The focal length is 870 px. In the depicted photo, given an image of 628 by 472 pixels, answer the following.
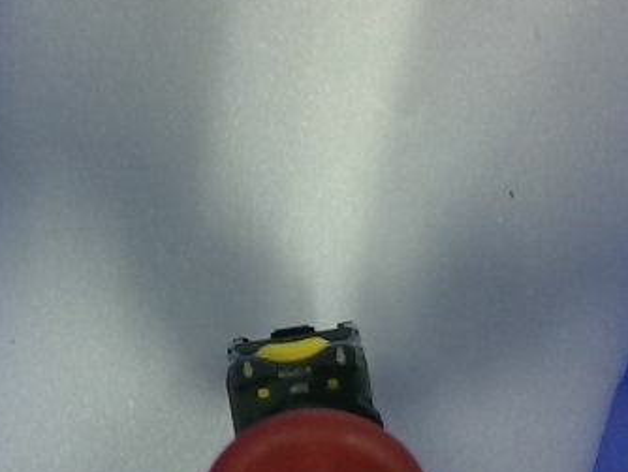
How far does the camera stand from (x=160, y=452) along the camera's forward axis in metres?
0.23

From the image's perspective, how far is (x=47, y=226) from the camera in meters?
0.21

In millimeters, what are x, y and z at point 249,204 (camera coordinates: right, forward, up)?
(-16, 216, 8)

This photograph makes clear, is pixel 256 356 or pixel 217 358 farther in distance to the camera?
pixel 217 358

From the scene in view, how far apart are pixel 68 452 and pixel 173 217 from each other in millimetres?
70

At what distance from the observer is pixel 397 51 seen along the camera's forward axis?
0.21 m

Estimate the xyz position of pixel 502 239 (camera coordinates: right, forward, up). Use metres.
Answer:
(0.046, 0.220, -0.001)

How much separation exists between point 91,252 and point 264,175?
0.157 ft

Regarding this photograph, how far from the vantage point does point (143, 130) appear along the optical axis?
21.0 centimetres

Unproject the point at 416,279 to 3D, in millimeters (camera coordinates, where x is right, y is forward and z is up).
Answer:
(25, 221, -11)

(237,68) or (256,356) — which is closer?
(256,356)

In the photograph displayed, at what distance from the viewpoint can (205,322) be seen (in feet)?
0.73

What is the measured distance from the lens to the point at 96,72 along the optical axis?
207 millimetres

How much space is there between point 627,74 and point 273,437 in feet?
0.41

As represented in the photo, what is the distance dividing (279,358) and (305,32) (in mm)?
78

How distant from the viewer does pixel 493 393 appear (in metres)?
0.23

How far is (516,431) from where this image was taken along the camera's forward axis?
0.23 m

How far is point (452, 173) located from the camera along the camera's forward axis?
0.22m

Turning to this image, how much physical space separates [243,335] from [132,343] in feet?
0.09

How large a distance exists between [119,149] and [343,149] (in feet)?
0.18

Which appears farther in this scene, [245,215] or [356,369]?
[245,215]
